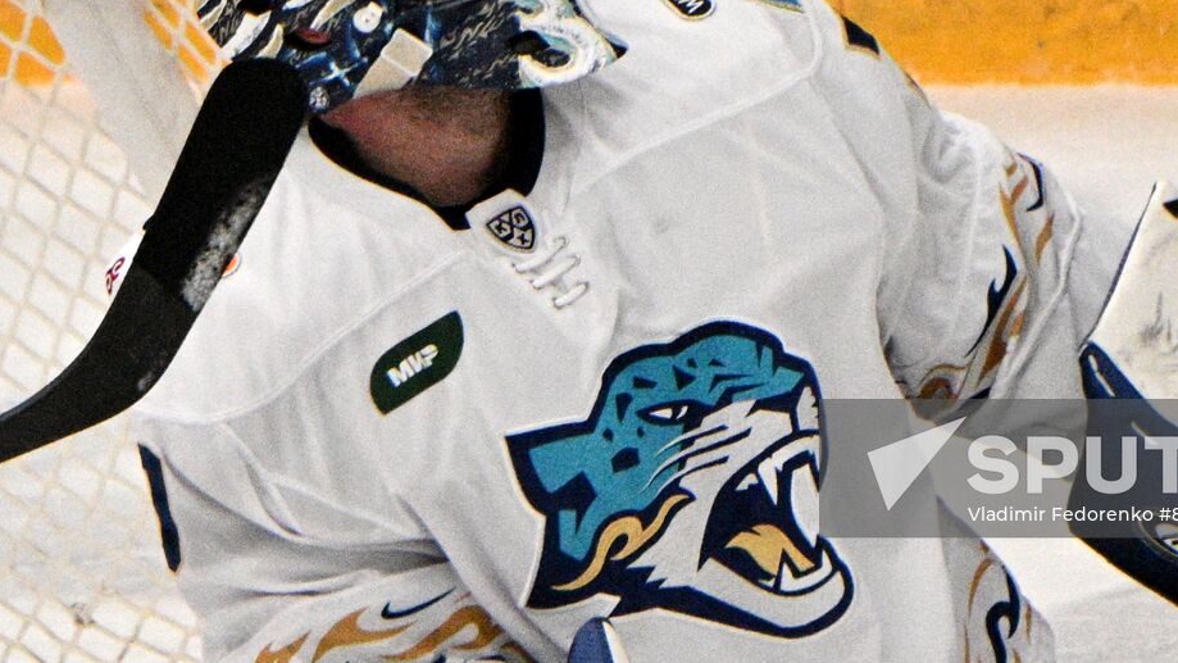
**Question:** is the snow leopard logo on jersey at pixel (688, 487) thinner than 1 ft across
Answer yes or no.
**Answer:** Yes

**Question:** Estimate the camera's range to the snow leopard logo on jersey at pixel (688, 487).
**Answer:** 8.3 ft

